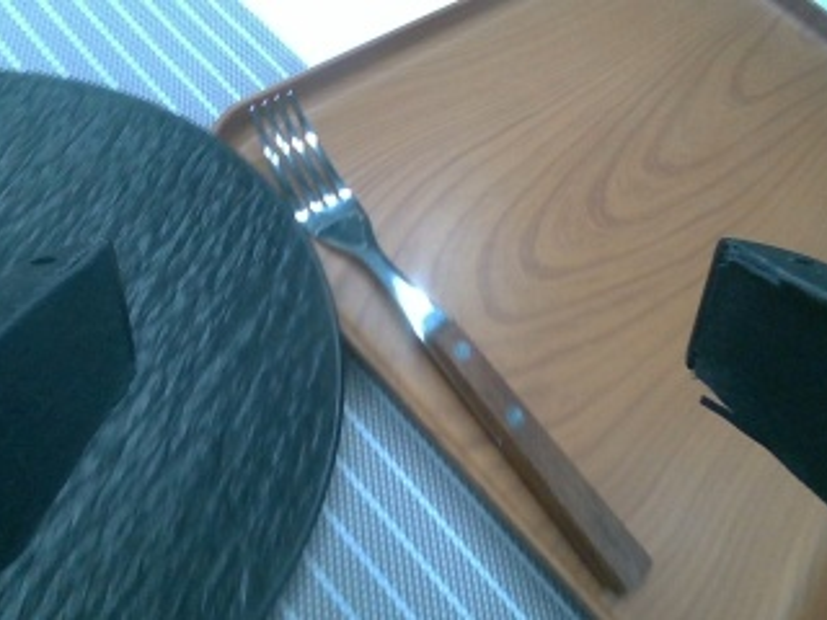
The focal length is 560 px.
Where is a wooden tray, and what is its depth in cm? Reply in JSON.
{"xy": [562, 135], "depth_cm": 25.8}
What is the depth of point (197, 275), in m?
0.177
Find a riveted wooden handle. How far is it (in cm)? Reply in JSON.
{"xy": [616, 559], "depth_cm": 16.7}
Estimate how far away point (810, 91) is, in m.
0.319
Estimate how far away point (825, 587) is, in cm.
18.7
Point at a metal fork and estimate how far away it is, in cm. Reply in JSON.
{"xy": [332, 215], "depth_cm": 21.0}
